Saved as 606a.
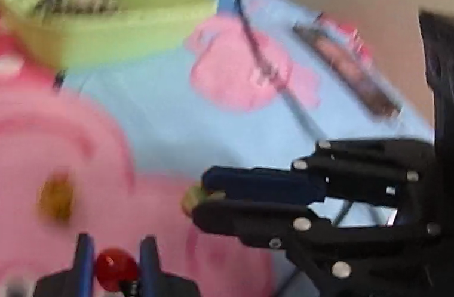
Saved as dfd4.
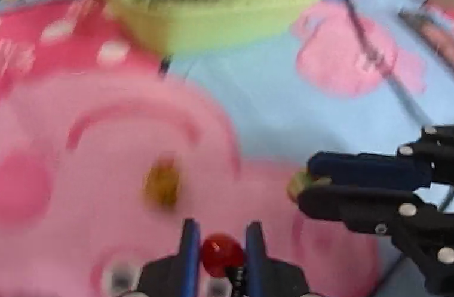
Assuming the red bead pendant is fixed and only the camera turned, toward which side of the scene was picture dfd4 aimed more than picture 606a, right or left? left
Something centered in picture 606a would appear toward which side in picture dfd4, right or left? right
